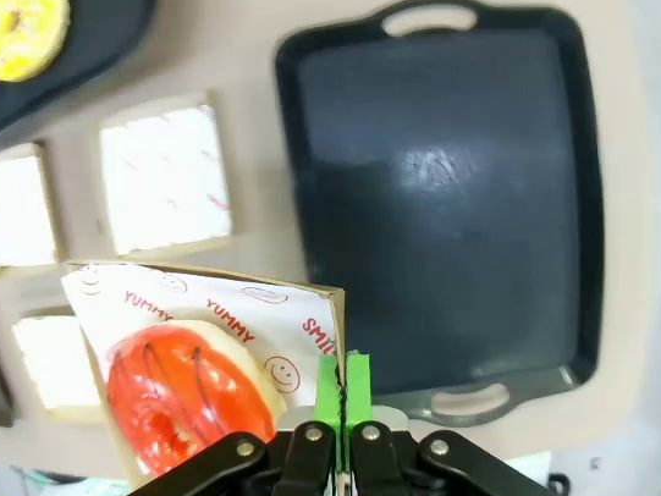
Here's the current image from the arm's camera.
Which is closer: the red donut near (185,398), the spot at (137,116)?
The red donut near (185,398).
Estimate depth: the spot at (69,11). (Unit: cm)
26.6 centimeters.
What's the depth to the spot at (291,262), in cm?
43.0 centimeters.
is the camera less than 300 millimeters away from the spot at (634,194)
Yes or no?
No.
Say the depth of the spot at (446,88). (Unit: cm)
37.6 centimeters.
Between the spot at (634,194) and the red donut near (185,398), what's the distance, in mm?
454 millimeters.
